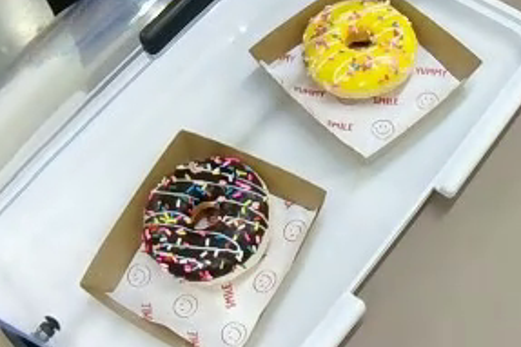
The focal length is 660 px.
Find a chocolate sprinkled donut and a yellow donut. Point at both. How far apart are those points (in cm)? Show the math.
Chocolate sprinkled donut: pixel (206, 220), depth ~ 44.6 cm
Yellow donut: pixel (358, 42), depth ~ 54.4 cm
Difference in the image plane ~ 17.6 cm
Depth difference = 54.4 - 44.6 = 9.8 cm
Distance = sqrt(difference in the image plane**2 + depth difference**2) = sqrt(17.6**2 + 9.8**2) = 20.1 cm
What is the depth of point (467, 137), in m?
0.485
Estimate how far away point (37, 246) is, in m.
0.481
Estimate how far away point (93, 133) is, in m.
0.529
